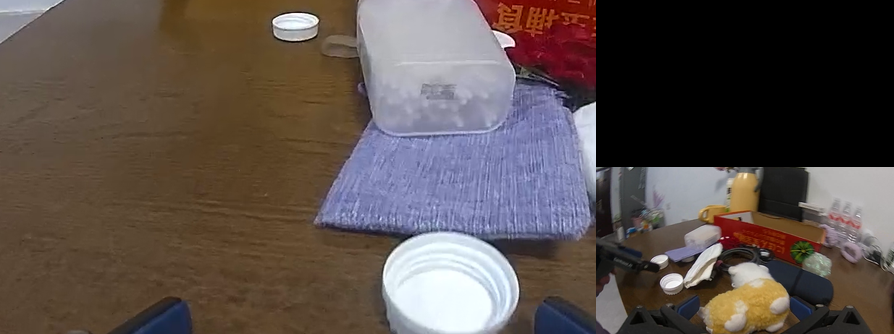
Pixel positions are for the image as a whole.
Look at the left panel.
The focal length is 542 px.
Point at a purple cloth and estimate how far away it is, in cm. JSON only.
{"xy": [460, 174], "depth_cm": 21.5}
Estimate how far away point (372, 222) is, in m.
0.192
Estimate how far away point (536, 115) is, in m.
0.250
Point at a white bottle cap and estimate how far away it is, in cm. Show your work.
Location: (449, 293)
Edge pixels: (381, 295), (519, 295)
Size in pixels = 519 - 381 = 138 px
Physical size ≈ 4.2 cm
Distance = focal length * physical size / size in pixels = 542 * 4.2 / 138 = 16.5 cm
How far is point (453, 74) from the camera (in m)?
0.232
